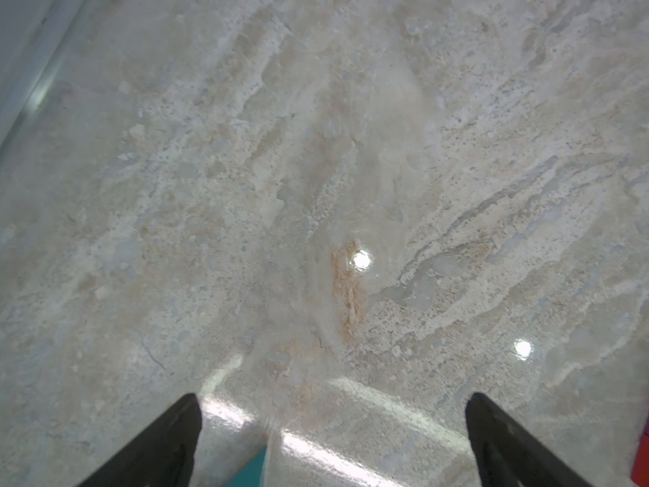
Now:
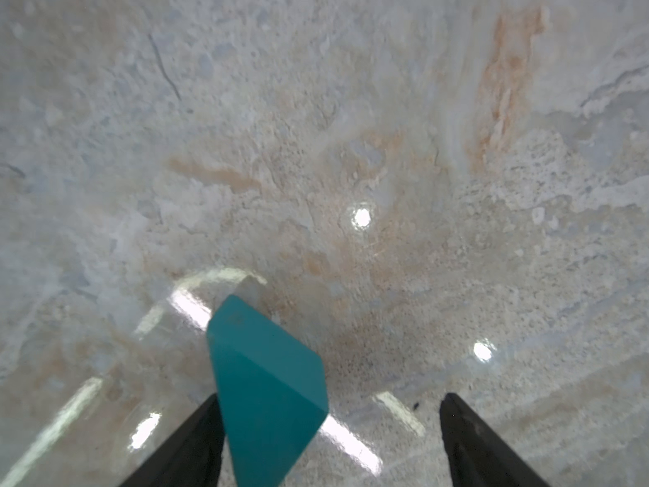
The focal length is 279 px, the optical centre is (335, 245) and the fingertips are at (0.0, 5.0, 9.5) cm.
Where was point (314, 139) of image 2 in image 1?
[245, 361]
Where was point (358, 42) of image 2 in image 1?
[255, 300]
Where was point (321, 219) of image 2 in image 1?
[262, 405]
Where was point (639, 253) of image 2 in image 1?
[474, 347]
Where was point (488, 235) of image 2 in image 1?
[368, 375]
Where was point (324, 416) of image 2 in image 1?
out of view
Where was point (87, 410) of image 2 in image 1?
out of view
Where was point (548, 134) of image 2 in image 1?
[384, 302]
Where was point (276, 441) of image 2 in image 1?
out of view
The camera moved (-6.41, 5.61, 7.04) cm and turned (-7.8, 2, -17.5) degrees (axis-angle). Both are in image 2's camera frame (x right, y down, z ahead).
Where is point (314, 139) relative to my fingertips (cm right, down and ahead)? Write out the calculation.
Same point in image 1: (245, 361)
Lens distortion: small, but non-square pixels can throw off triangulation
Depth ≈ 9.6 cm
Right of the camera ≈ -0.7 cm
Down from the camera ≈ -3.4 cm
Offset = (right, down, depth) - fingertips = (-0.7, -3.4, 9.6) - (0.0, 5.0, 9.5) = (-0.7, -8.4, 0.1) cm
Between the fingers? no
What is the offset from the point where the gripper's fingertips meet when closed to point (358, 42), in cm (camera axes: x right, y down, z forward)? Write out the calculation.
Same point in image 1: (255, 300)
Lens distortion: small, but non-square pixels can throw off triangulation
Depth ≈ 9.4 cm
Right of the camera ≈ 0.8 cm
Down from the camera ≈ -6.4 cm
Offset = (right, down, depth) - fingertips = (0.8, -6.4, 9.4) - (0.0, 5.0, 9.5) = (0.8, -11.4, -0.1) cm
Between the fingers? no
